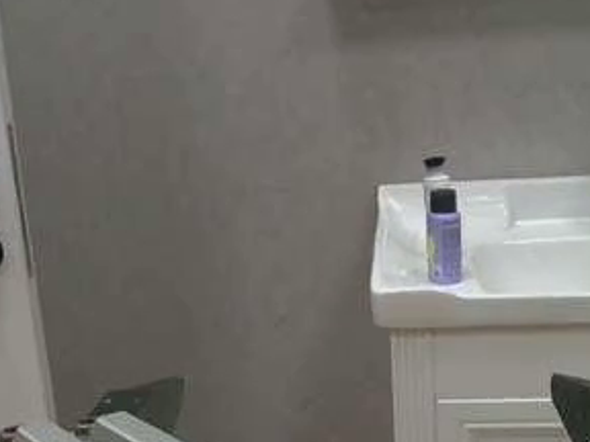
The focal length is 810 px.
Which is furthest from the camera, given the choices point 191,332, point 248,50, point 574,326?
point 191,332

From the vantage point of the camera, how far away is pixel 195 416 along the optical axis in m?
1.534

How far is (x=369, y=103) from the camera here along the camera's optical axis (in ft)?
4.415

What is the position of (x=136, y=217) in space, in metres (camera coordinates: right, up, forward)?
(-0.282, 0.006, 1.449)

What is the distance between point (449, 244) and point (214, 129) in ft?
1.712

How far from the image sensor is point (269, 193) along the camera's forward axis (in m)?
1.407

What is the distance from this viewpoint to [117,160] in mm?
1428

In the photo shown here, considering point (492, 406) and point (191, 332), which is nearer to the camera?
point (492, 406)

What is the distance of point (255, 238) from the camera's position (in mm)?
1430

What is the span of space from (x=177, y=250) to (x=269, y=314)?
0.201 metres

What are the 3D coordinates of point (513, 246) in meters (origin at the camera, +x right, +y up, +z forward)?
(0.339, -0.040, 1.241)

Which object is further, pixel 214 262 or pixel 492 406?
pixel 214 262

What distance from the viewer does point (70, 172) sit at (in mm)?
1445

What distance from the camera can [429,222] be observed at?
1046 mm

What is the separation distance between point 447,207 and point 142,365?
738 millimetres

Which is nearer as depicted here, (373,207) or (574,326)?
(574,326)

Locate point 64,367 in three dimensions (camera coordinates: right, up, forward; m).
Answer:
(-0.432, -0.275, 1.536)

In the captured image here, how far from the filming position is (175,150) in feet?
4.625

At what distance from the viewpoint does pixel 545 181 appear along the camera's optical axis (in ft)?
4.326

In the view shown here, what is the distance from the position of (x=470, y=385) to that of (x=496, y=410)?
0.045 metres

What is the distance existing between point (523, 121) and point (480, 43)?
147mm

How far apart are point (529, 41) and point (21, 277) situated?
0.863 meters

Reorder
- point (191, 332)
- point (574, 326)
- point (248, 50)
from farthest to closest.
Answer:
1. point (191, 332)
2. point (248, 50)
3. point (574, 326)
